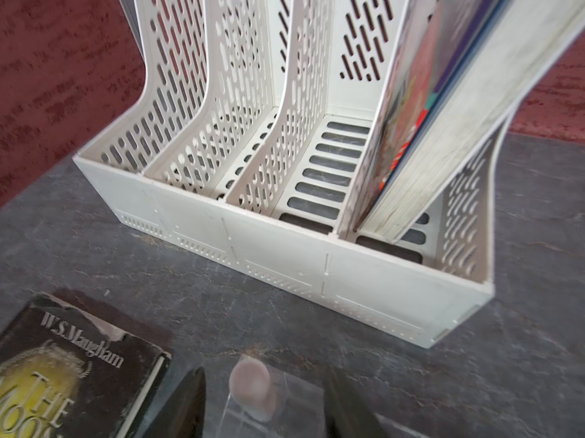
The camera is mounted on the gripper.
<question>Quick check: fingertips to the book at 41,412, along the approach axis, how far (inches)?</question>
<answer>2.1in</answer>
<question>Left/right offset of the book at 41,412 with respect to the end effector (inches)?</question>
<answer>left by 6.2in</answer>
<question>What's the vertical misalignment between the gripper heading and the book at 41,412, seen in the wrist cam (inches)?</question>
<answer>down by 4.1in</answer>
